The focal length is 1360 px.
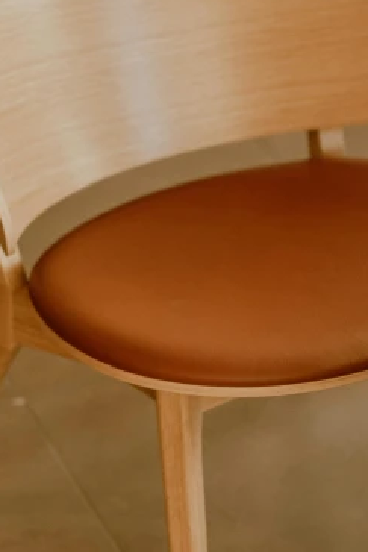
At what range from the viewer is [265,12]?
162 cm

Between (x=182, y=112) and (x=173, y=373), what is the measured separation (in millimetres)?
428

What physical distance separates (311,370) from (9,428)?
0.77m

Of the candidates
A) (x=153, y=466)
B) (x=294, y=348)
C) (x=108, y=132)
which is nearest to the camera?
(x=294, y=348)

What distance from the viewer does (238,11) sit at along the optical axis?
5.30 feet

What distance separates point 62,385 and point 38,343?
0.56 metres

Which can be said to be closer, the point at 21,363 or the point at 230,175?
the point at 230,175

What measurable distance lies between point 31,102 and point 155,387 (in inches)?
14.5

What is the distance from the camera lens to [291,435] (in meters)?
1.93

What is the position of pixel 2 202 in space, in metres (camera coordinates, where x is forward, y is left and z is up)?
(1.34, 0.18, 0.07)

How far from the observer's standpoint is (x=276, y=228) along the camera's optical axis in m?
1.49

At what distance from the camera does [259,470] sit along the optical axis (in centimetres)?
187

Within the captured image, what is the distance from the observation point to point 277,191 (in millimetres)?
1570

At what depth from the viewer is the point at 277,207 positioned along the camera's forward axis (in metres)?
1.54

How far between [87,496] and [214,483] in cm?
17

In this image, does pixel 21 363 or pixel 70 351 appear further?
pixel 21 363

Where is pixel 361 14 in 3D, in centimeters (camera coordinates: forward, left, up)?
(161, -21, 31)

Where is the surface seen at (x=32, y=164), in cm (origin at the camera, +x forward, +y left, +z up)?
(149, 16, 12)

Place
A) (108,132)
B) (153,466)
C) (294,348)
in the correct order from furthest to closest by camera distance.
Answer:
(153,466)
(108,132)
(294,348)

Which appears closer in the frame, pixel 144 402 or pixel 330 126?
pixel 330 126

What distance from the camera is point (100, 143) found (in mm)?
1560

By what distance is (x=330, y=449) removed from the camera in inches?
74.9

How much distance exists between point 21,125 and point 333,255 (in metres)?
0.36
